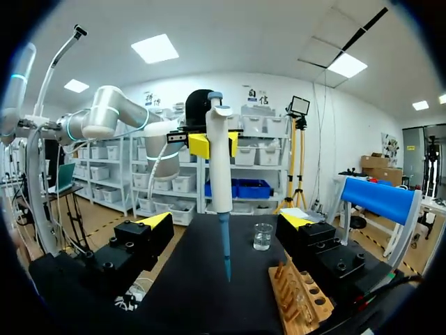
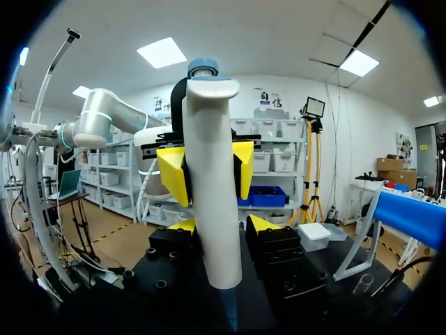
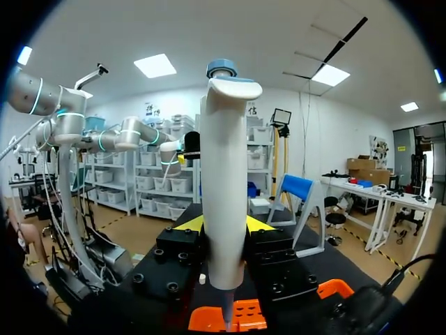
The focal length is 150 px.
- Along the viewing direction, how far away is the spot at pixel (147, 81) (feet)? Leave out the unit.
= 7.6
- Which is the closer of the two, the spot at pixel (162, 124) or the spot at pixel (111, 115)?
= spot at pixel (162, 124)
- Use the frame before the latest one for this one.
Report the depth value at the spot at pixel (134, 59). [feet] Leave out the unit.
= 5.1
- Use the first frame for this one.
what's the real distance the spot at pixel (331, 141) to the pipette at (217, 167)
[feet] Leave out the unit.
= 9.8
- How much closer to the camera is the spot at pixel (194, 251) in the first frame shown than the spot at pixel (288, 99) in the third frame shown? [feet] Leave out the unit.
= 7.4
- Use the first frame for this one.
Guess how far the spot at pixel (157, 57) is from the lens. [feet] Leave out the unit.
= 5.6
